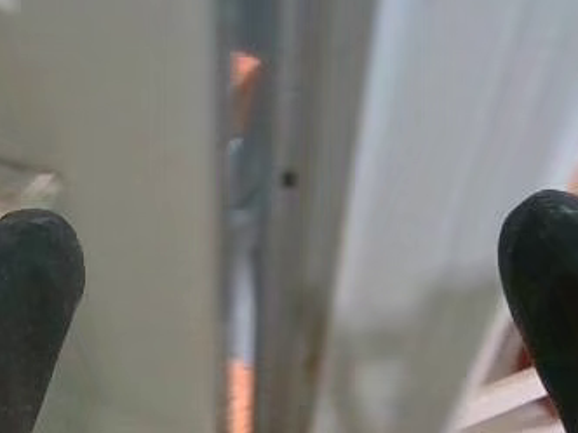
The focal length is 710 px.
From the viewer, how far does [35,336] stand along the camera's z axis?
83 mm

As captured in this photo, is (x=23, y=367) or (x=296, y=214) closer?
(x=23, y=367)

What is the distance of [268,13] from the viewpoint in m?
0.27

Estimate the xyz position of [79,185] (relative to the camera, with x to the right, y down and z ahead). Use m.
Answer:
(-0.103, -0.015, 0.343)

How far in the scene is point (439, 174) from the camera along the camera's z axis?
0.918 ft

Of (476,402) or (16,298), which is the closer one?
(16,298)

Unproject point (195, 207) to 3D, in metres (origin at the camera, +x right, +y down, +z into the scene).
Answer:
(-0.045, -0.004, 0.339)

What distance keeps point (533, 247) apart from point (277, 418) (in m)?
0.38

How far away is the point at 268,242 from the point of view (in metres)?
0.35

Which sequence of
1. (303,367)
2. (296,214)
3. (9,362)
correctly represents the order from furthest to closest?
(303,367) > (296,214) > (9,362)

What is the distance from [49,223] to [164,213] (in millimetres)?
254

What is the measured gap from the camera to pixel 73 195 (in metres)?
0.35

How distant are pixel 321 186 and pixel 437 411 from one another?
0.13 m

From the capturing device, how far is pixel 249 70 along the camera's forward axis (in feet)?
0.93

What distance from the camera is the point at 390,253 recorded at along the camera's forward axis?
32.4 centimetres

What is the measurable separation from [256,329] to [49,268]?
1.030 feet

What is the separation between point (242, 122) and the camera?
303mm

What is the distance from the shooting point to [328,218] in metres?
0.33

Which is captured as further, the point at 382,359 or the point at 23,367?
the point at 382,359

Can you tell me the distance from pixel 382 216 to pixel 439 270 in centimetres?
3.4

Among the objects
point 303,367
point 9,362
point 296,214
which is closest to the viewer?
point 9,362

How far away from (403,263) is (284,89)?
9.6 cm

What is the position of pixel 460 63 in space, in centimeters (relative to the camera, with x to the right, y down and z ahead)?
(6.0, -5.4, 24.9)
